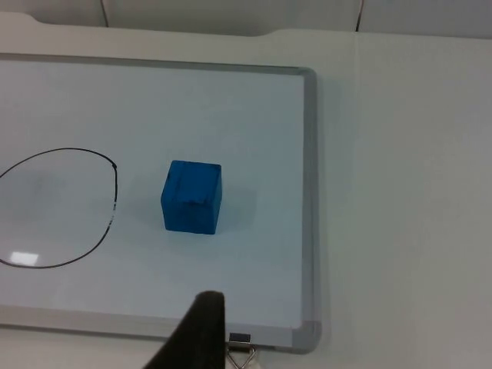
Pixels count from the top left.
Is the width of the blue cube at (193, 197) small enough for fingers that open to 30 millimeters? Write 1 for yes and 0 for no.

0

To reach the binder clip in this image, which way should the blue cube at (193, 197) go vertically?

down

